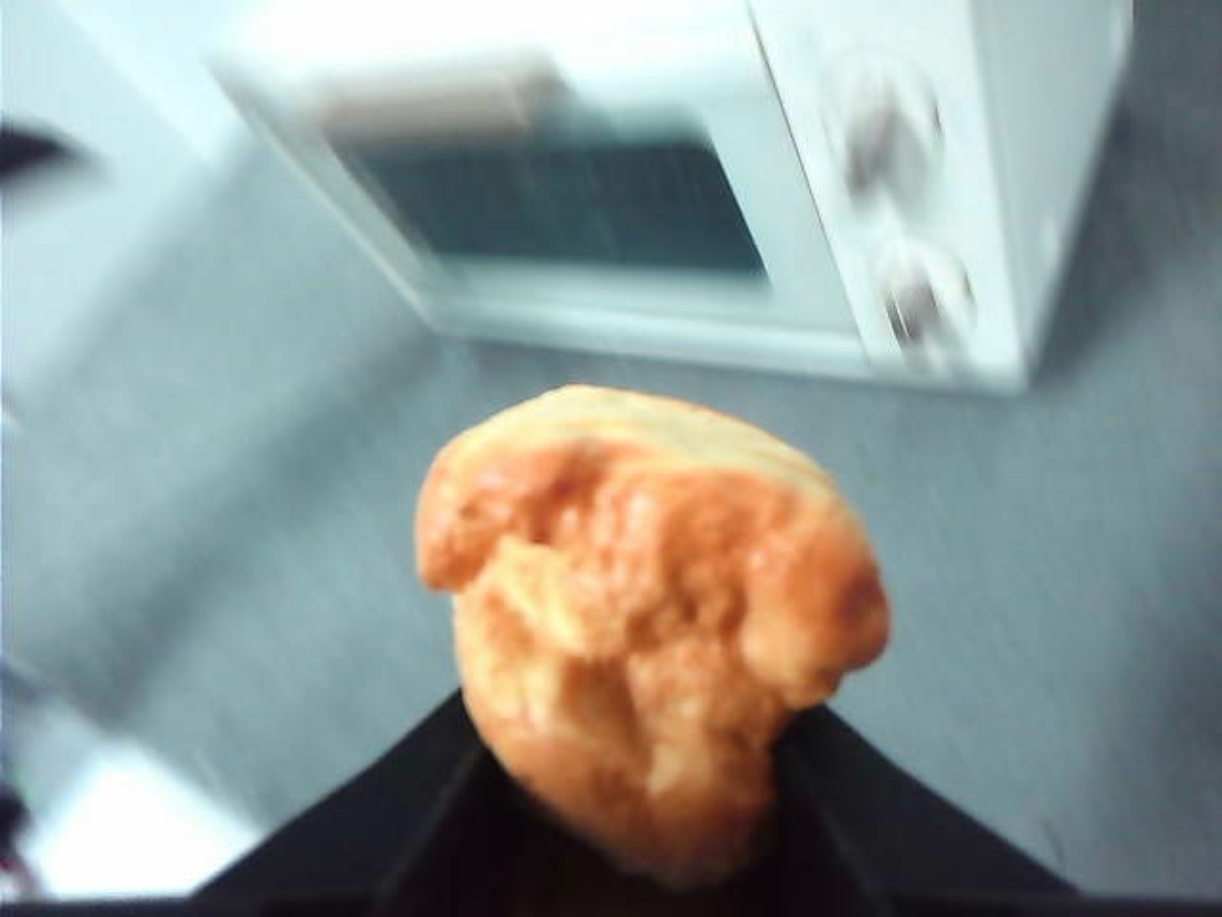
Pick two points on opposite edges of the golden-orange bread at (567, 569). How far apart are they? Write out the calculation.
Real span ~ 4.4 cm
Opposite edges: (425, 480), (794, 712)
Span in pixels = sqrt((794 - 425)**2 + (712 - 480)**2) = 436 px
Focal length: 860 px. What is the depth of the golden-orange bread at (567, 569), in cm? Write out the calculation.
Distance = focal length * real span / span in pixels = 860 * 4.4 / 436 = 8.7 cm
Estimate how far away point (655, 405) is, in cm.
10.6
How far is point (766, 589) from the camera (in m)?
0.082
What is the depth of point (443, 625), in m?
0.445
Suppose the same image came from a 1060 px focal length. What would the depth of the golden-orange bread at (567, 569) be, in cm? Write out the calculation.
Distance = focal length * real span / span in pixels = 1060 * 4.4 / 436 = 10.7 cm
